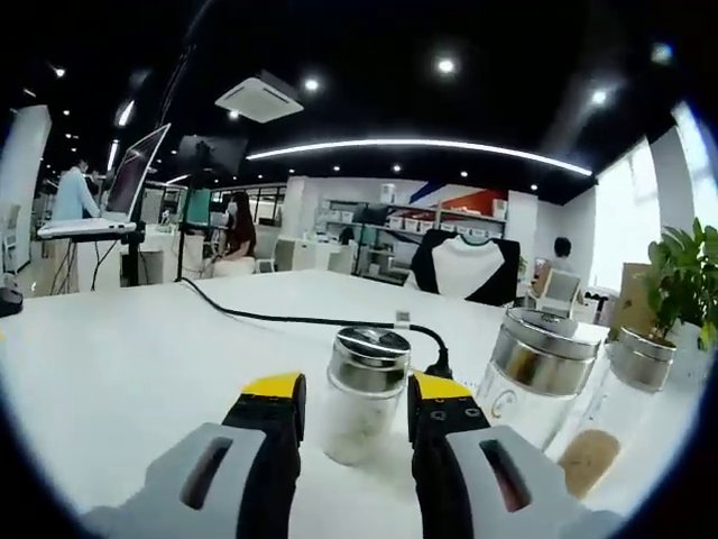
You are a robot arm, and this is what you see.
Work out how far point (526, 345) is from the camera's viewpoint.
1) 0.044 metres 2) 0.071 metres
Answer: 2
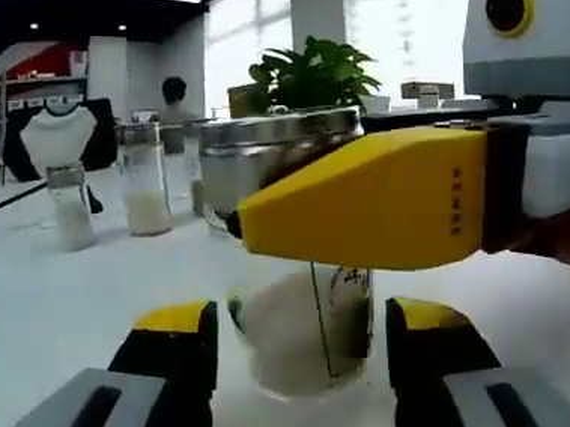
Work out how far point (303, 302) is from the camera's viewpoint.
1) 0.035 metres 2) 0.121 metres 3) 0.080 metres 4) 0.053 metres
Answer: 3
